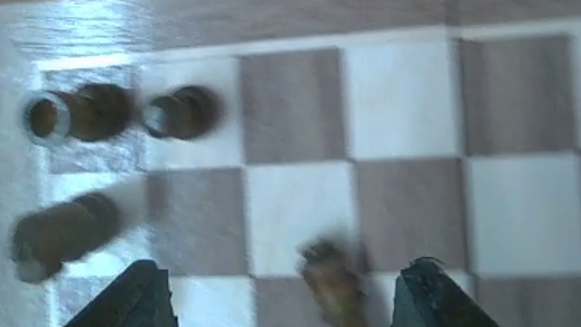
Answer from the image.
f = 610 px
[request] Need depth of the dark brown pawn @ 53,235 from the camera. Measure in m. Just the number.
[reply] 0.15
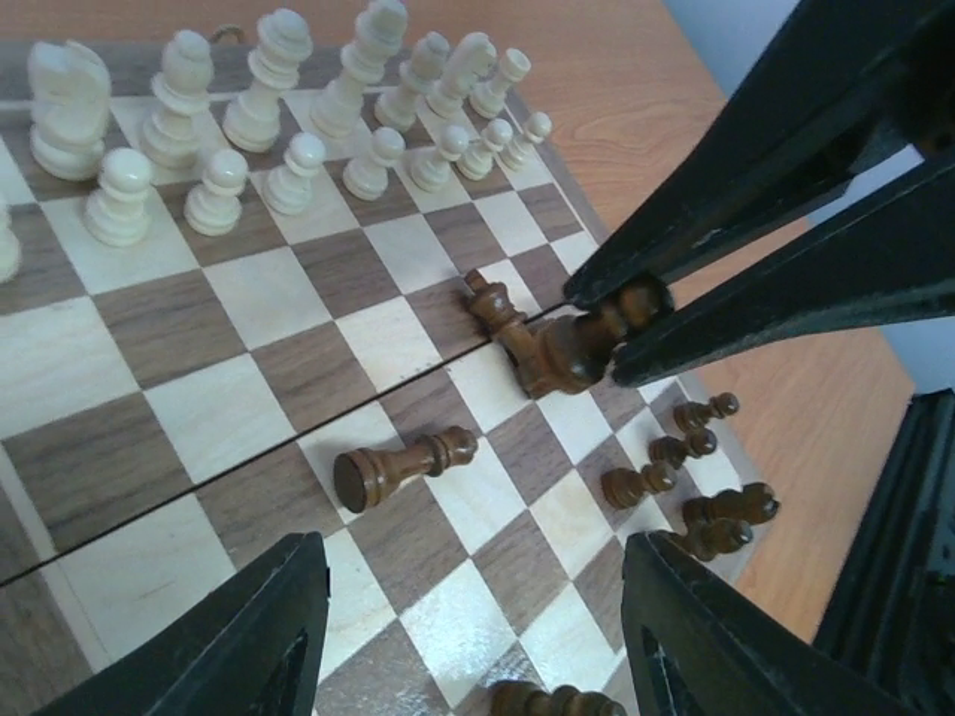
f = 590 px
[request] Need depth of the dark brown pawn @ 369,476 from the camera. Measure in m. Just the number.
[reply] 0.16
